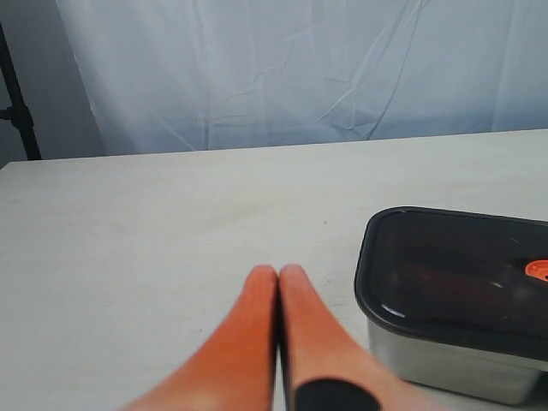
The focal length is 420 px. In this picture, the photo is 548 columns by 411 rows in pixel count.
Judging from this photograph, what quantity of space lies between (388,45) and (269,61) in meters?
0.189

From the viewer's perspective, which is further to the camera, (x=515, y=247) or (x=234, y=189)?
(x=234, y=189)

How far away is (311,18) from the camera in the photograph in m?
0.651

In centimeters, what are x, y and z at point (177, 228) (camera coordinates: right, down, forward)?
(-11.3, 5.0, 50.0)

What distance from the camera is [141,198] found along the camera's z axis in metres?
0.569

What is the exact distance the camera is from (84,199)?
1.890 ft

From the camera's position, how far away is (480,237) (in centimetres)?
33.0

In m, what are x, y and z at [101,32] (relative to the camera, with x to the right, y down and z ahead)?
(-0.268, -0.242, 0.667)

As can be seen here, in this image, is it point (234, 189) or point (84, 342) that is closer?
point (84, 342)

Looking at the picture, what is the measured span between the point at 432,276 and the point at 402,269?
21 mm

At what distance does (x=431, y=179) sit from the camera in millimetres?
570

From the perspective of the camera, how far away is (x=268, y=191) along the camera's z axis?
565 mm

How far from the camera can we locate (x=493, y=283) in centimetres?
28.6

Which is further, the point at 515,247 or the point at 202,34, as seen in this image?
the point at 202,34

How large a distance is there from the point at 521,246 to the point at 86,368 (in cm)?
34.9

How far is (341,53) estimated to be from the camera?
676 millimetres

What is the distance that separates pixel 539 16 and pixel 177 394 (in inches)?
30.19

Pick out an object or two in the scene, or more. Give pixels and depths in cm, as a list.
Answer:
- sausage (454, 287): 28.6 cm
- lid (445, 235): 33.5 cm
- steel lunch box (445, 364): 28.9 cm
